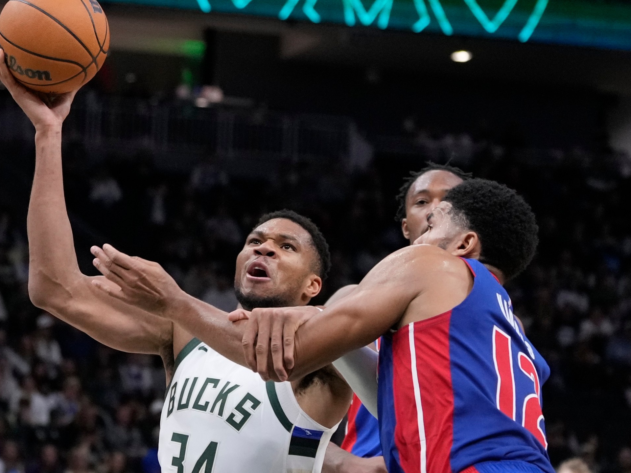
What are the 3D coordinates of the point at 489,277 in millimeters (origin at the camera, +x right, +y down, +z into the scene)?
(493, 117, 2888)

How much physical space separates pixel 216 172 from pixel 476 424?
13.3 m

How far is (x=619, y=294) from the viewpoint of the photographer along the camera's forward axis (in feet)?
51.3

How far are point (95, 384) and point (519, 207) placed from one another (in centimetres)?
905

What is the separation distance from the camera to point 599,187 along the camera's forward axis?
58.3ft

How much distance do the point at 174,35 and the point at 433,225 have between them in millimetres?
16794

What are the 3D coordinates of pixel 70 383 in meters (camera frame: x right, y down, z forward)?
(-2.68, 1.61, 10.97)

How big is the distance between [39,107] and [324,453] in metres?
1.62

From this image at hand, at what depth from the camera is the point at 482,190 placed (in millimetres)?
3101

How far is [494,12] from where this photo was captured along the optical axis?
1269cm

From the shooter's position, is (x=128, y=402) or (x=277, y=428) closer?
(x=277, y=428)

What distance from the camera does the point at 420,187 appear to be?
4.44 metres

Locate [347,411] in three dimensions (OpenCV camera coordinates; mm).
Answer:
(117, 641, 3711)

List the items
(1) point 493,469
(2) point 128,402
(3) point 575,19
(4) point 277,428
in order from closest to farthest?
(1) point 493,469, (4) point 277,428, (2) point 128,402, (3) point 575,19

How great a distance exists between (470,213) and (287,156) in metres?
13.8

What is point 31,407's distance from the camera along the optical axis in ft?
34.6

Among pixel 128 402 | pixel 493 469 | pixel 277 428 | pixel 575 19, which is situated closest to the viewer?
pixel 493 469

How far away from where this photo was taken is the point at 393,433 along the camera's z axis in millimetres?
2780

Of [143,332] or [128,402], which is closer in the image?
[143,332]

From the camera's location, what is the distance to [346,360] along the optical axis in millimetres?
3061

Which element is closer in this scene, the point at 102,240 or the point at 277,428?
the point at 277,428

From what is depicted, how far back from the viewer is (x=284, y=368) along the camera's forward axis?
2.74 m

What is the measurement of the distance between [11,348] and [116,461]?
7.78 feet
